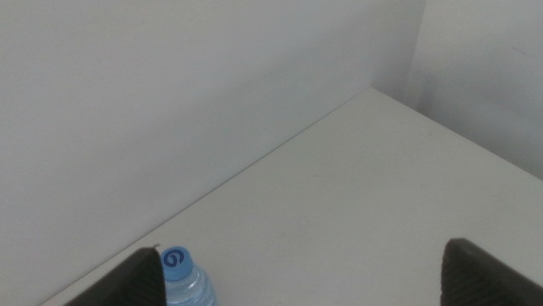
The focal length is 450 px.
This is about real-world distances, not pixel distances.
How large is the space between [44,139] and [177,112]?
6.40 inches

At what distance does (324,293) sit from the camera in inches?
23.75

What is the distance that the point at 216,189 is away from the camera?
744mm

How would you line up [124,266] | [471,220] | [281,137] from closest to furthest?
1. [124,266]
2. [471,220]
3. [281,137]

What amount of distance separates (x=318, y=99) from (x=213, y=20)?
0.310m

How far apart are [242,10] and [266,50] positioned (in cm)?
8.4

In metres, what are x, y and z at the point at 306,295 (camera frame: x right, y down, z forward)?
(0.046, 0.190, 0.602)

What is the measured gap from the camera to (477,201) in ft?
2.300

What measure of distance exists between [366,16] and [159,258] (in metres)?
0.741

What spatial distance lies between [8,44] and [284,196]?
434mm

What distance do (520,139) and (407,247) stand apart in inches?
16.89

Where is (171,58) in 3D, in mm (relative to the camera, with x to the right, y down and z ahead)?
(-117, -111, 545)

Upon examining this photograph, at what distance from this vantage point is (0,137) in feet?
1.488

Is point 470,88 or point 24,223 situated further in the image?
point 470,88

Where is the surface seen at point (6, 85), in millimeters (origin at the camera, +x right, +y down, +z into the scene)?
(-241, -62, 430)

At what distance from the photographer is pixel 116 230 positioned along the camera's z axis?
0.639 meters

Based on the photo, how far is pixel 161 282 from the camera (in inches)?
4.53

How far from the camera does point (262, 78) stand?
2.226ft

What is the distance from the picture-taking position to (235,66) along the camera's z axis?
0.626m

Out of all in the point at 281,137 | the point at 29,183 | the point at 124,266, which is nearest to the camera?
the point at 124,266

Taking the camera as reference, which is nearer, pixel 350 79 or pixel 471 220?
pixel 471 220

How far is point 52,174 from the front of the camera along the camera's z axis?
519 millimetres
